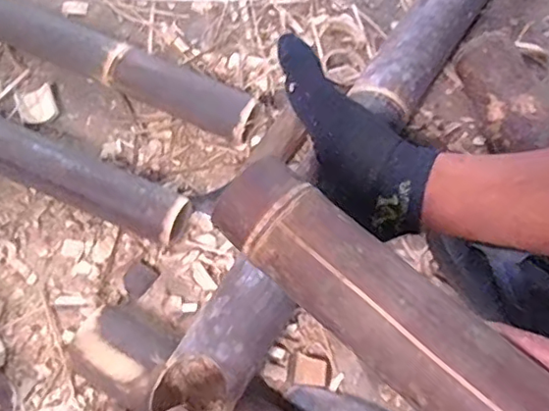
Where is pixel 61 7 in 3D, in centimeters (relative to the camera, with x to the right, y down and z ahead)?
(-32.5, -30.3, 84.1)

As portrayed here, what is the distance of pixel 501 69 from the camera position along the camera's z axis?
745mm

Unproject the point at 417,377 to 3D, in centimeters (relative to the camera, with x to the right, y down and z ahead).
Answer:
(8.4, 10.2, 34.7)

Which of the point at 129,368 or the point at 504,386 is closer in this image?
the point at 504,386

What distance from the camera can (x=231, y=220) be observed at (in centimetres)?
39.5

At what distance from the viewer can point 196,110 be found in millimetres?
735

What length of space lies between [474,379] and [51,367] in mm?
458

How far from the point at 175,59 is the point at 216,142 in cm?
15.3

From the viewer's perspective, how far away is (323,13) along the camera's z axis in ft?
2.820

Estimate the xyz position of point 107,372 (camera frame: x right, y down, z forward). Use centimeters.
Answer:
(-17.0, 17.0, 56.5)

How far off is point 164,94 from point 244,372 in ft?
1.239

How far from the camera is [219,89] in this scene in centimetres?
72.6

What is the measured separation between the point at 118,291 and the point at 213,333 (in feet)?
0.545

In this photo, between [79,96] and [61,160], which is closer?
[61,160]

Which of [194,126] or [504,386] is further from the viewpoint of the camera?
[194,126]

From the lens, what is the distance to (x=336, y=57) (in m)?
0.820

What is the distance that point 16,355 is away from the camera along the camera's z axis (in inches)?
23.96

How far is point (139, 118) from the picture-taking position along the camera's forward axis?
0.758 meters

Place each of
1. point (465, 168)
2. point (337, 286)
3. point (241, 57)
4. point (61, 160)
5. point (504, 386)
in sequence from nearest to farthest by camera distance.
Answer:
1. point (504, 386)
2. point (337, 286)
3. point (465, 168)
4. point (61, 160)
5. point (241, 57)

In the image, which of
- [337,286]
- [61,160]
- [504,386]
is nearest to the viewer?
[504,386]

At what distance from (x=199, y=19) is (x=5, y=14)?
27.9 cm

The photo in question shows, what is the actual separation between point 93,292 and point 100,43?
342 mm

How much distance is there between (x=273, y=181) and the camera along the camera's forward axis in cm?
39.5
